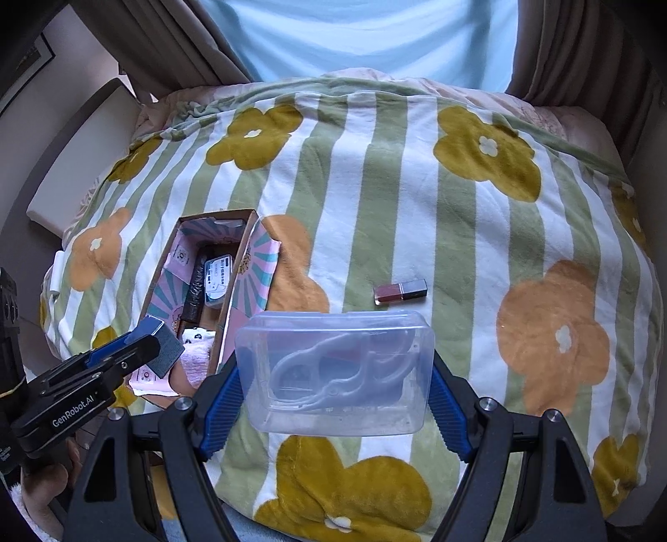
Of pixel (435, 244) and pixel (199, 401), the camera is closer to pixel (199, 401).
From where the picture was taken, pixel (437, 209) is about 40.8 cm away.
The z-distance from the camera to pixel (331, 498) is 26.1 cm.
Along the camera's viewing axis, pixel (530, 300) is 33.3 cm out.
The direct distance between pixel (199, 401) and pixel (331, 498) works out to 32.1 cm.
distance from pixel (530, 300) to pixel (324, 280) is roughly 35.8 cm
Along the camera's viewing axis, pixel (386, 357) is 9.3 cm out.
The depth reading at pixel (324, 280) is 42.2 cm.
